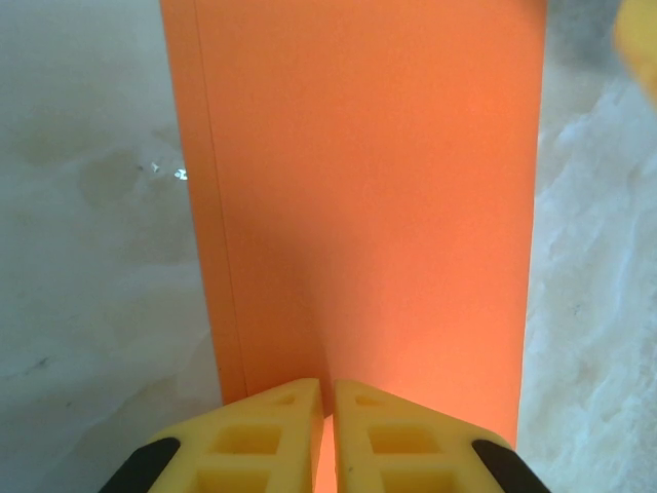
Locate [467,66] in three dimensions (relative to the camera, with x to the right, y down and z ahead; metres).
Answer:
(0.036, -0.045, 0.099)

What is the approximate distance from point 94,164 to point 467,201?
0.088 metres

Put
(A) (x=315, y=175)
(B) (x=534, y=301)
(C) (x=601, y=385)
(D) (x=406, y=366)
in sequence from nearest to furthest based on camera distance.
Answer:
(A) (x=315, y=175) < (D) (x=406, y=366) < (B) (x=534, y=301) < (C) (x=601, y=385)

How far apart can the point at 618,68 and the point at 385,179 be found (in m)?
0.109

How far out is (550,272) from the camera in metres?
0.140

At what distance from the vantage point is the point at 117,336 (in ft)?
0.224

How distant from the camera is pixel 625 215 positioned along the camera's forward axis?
16.3cm

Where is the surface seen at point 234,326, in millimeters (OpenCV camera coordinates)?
(-17, 15, 79)

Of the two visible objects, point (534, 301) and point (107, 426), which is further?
point (534, 301)

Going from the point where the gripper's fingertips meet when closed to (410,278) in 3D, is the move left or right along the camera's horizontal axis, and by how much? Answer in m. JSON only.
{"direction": "right", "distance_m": 0.021}

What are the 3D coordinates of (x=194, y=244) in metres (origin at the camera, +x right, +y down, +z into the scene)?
(-0.023, -0.001, 0.072)

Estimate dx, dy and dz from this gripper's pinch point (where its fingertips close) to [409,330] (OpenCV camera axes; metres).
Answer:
(0.022, -0.013, 0.012)

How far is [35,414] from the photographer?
0.210 feet

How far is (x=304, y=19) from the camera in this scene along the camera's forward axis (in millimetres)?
74

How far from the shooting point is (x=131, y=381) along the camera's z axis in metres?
0.071

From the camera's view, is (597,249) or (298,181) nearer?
(298,181)

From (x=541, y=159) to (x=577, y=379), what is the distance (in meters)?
0.103

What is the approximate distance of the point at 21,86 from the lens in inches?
2.17

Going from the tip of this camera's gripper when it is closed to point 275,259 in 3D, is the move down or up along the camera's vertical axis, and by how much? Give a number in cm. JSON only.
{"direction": "up", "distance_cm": 3.2}

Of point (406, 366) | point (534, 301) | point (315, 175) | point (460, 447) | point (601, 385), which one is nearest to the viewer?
point (460, 447)

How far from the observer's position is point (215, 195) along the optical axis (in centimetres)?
7.2

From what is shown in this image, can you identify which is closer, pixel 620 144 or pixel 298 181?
pixel 298 181

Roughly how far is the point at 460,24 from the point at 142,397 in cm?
10.6

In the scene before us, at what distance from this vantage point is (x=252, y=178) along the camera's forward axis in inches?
2.94

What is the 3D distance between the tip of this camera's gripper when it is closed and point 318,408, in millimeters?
11
